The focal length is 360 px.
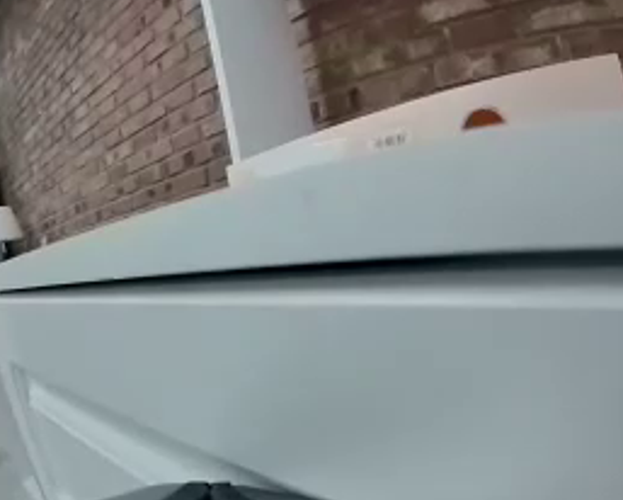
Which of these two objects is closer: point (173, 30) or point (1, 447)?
point (173, 30)

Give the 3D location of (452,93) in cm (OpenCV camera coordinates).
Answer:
(9.3, -10.1, 24.1)

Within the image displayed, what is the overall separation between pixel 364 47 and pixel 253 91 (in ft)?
0.927

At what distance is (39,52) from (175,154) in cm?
107.9

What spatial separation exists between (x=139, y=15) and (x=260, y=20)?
65.2cm

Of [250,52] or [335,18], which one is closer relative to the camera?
[250,52]

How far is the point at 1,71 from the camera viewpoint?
1.580 meters

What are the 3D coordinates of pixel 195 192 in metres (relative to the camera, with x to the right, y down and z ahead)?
(-0.307, -0.161, 0.969)

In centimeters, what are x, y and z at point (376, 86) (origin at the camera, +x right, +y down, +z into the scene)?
(13.0, -30.6, 70.5)

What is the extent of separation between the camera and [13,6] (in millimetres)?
1420

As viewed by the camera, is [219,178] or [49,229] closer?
[219,178]

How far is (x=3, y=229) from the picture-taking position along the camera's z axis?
54.07 inches

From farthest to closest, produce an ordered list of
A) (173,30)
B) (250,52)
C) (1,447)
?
(1,447) > (173,30) > (250,52)

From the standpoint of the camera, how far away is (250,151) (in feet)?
1.743

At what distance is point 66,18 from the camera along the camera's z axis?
3.845 ft

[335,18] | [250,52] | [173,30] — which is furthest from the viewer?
[173,30]

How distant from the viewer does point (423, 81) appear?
26.20 inches

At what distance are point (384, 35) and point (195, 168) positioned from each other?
0.558m

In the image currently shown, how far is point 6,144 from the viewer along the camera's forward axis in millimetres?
1658

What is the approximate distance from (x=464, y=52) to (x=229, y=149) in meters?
0.545

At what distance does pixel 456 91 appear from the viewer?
23.9cm

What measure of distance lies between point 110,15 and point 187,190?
71.1 centimetres

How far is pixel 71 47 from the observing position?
117.8 cm
